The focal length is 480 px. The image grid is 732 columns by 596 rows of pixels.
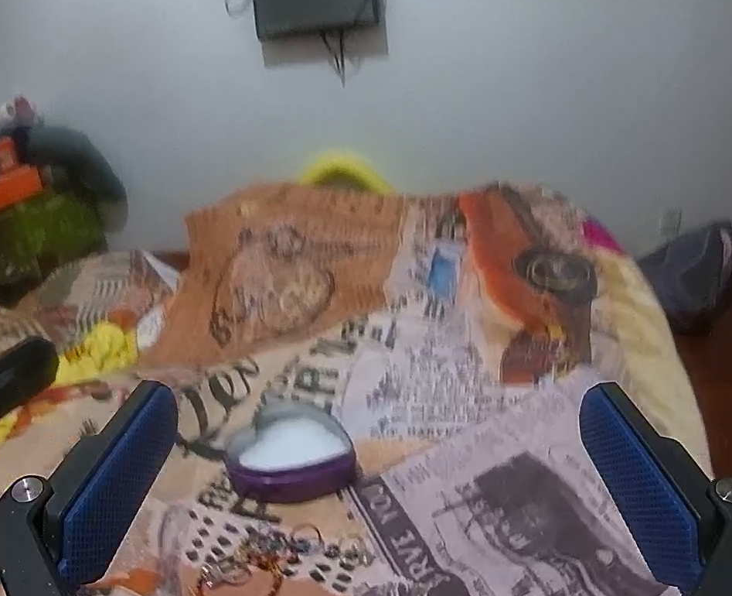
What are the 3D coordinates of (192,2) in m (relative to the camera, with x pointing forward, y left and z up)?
(1.330, 0.603, 0.992)

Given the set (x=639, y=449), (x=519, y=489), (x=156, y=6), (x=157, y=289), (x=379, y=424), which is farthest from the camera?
(x=156, y=6)

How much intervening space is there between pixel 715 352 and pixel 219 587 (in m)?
1.572

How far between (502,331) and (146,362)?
1.770 ft

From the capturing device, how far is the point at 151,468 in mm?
99

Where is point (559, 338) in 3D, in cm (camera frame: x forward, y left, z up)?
(64.5, -27.6, -6.2)

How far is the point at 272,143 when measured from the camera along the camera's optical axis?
5.123ft

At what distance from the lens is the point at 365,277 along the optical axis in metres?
0.711

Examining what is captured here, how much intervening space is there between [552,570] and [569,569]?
11 millimetres

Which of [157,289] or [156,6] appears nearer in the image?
[157,289]

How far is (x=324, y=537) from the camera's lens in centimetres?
30.6

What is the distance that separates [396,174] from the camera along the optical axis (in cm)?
156.7

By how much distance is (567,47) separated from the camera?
49.93 inches

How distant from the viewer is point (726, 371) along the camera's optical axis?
116.8cm

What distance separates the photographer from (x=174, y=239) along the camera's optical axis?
1794mm

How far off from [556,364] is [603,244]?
0.424 m

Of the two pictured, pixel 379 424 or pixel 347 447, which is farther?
pixel 379 424

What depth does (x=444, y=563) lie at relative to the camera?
0.276 metres

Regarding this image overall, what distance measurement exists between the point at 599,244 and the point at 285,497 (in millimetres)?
685

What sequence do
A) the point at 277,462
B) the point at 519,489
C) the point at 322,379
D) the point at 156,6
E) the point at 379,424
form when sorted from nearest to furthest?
the point at 519,489 → the point at 277,462 → the point at 379,424 → the point at 322,379 → the point at 156,6

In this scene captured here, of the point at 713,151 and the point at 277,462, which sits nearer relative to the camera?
the point at 277,462

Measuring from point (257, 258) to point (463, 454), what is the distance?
0.522 meters

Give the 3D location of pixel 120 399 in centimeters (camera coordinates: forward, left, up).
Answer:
(46.2, 26.4, -11.5)
